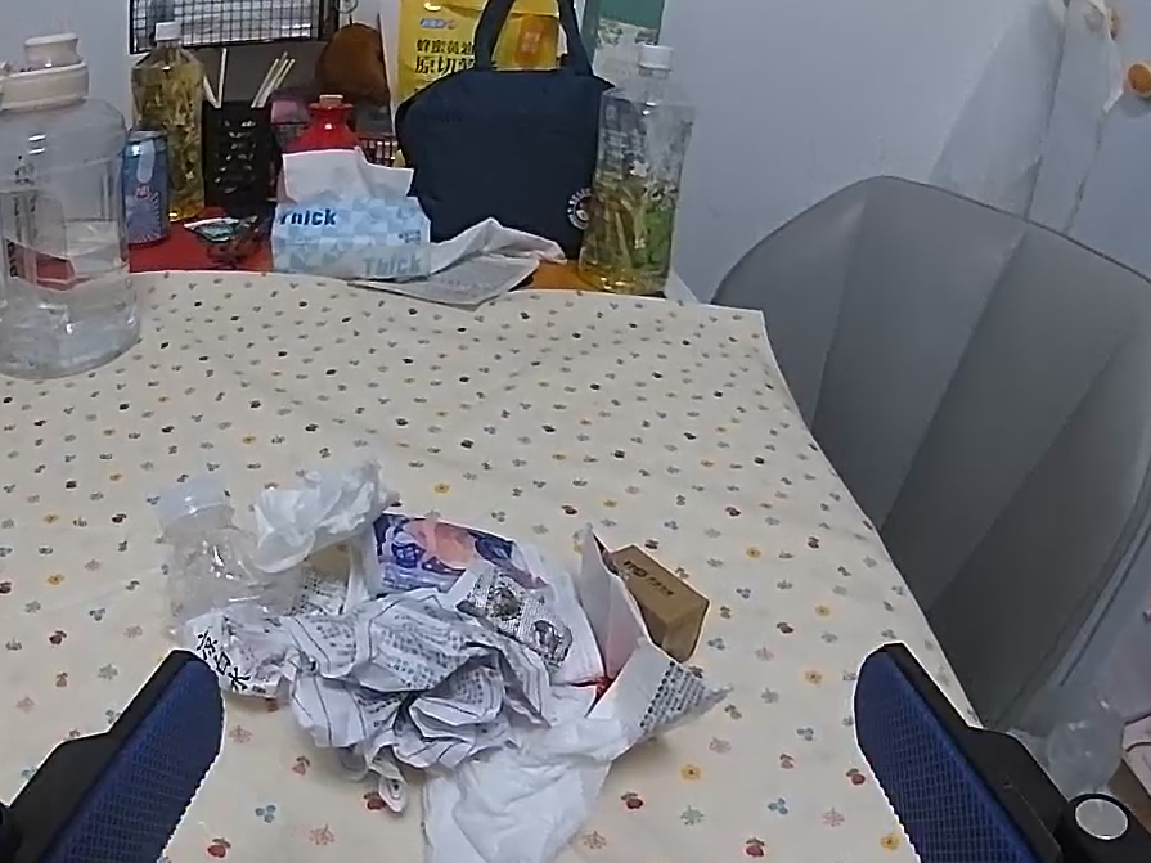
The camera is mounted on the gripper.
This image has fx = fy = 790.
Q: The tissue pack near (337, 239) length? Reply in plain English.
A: Maybe 13.4 cm.
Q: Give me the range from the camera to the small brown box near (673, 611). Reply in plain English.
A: Roughly 29.8 cm.
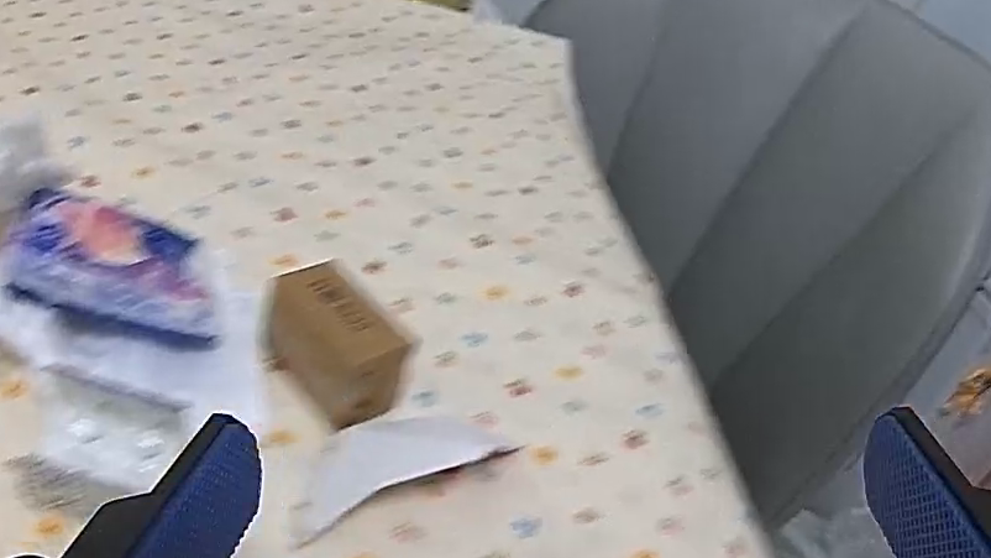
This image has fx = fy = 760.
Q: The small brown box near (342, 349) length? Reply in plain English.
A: Maybe 5.5 cm.
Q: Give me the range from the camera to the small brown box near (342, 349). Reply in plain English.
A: Roughly 21.7 cm.
